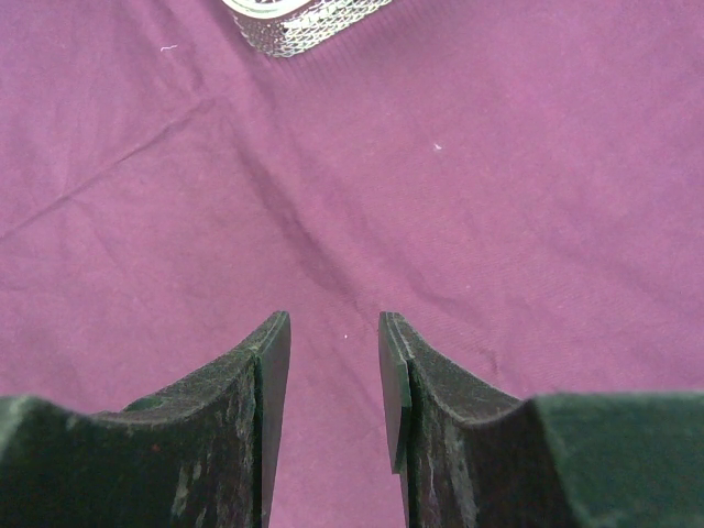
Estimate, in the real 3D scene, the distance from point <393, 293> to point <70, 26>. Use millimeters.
about 255 mm
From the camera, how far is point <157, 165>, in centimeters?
about 26.5 cm
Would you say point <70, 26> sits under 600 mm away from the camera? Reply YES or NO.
YES
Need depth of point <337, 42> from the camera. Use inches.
about 10.5 in
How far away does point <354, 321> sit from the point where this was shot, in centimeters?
about 27.3 cm
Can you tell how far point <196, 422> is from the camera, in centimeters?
about 5.8 cm
